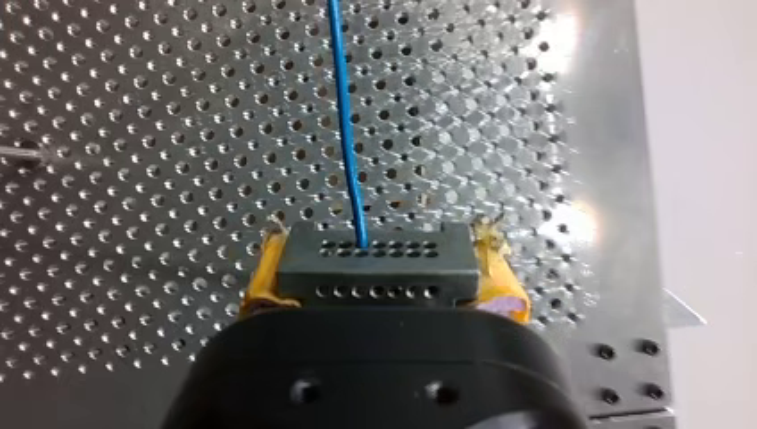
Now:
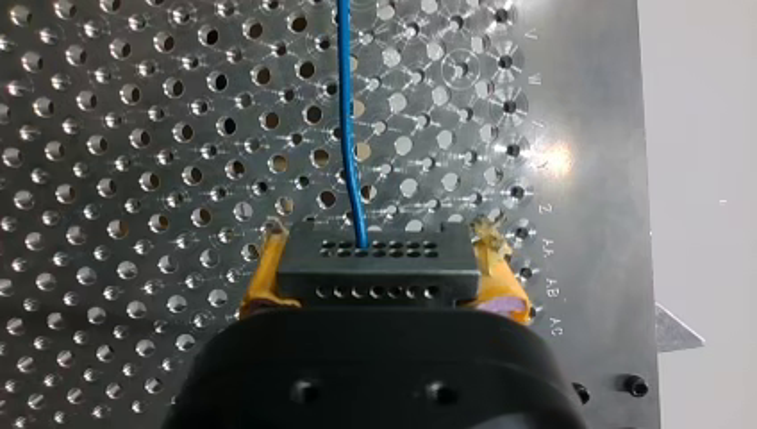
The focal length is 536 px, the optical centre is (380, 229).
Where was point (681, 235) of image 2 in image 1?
[682, 237]
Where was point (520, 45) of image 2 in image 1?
[562, 98]
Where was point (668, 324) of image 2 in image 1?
[674, 306]
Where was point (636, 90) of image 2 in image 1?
[645, 130]
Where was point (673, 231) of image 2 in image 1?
[677, 234]
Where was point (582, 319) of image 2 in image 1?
[609, 295]
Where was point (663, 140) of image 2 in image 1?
[666, 167]
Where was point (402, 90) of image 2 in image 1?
[480, 126]
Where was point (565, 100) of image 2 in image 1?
[594, 136]
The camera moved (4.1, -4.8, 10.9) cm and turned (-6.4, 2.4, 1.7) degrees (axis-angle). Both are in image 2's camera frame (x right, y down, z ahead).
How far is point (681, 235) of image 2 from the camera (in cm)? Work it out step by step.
Match in image 1: (682, 237)
Lens distortion: small
Corrected for the turn = (682, 237) rotated by (6.4, -2.4, -1.7) degrees = (654, 169)
Disparity in y = 169 - 235 = -66 px
Pixels from centre = 169 - 229 = -60 px
Depth = (focal length * move down - pixels from centre * move ahead) / disparity = (536 * (-4.8) - (-60) * 10.9) / (-66) = (-2572.8 - (-654)) / (-66) = -1918.8 / (-66) = 29.1 cm
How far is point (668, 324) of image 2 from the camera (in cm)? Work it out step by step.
Match in image 1: (674, 306)
Lens distortion: small
Corrected for the turn = (674, 306) rotated by (6.4, -2.4, -1.7) degrees = (644, 236)
Disparity in y = 236 - 324 = -88 px
Pixels from centre = 236 - 229 = 7 px
Depth = (focal length * move down - pixels from centre * move ahead) / disparity = (536 * (-4.8) - 7 * 10.9) / (-88) = (-2572.8 - 76.3) / (-88) = -2649.1 / (-88) = 30.1 cm
